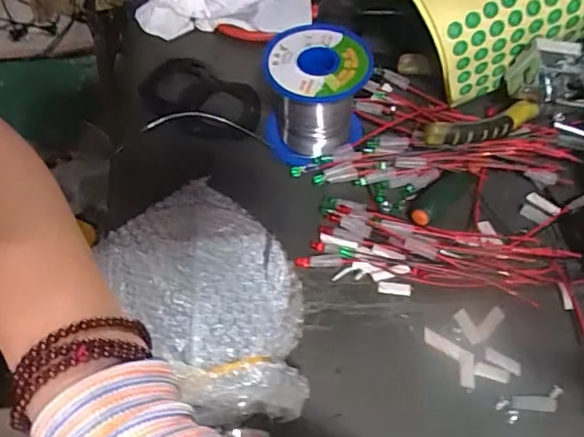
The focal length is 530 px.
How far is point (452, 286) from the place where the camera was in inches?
12.11

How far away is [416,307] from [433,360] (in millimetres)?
31

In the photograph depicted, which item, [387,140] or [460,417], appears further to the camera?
[387,140]

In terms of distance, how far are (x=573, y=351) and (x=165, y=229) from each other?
0.771 ft

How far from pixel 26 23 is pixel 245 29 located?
5.357 ft

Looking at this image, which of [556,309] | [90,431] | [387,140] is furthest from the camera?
[387,140]

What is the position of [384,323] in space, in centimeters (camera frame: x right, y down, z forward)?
(5.1, 5.8, 29.5)

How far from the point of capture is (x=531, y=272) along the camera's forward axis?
0.31m

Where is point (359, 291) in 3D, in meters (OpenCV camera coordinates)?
(0.039, 0.042, 0.307)

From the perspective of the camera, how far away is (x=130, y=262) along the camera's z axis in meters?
0.30

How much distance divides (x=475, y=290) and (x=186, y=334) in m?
0.16

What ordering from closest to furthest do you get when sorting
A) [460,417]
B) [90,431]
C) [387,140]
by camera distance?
[90,431], [460,417], [387,140]

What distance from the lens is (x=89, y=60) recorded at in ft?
5.37

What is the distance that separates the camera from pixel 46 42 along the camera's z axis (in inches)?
68.28

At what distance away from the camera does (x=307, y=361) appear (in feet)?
0.93

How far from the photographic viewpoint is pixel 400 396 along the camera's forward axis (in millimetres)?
272

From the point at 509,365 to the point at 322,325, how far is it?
10.1 centimetres

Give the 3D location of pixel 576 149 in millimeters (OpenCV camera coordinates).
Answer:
(193, -47, 371)

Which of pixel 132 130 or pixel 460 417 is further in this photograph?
pixel 132 130

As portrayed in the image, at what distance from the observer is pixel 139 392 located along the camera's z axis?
18.4 cm

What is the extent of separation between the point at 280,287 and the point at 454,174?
14.1 cm

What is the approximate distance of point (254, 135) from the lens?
37.2 cm

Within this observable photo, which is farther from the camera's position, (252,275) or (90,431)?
(252,275)
